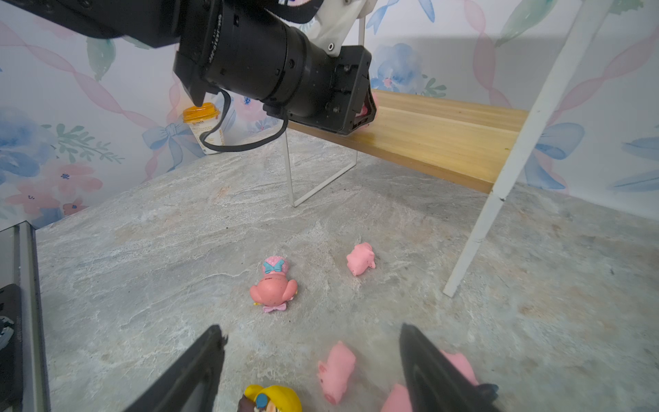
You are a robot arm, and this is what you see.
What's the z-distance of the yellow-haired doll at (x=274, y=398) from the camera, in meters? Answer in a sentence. In this image, the depth of the yellow-haired doll at (x=274, y=398) is roughly 0.200 m.
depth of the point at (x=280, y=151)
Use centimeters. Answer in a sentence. From where the picture was taken, the point at (x=280, y=151) is about 63.9 cm away.
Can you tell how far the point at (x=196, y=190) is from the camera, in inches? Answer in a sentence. The point at (x=196, y=190) sits 20.7 in from the camera.
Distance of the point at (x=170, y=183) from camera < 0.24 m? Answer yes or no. no
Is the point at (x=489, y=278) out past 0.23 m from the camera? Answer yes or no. yes
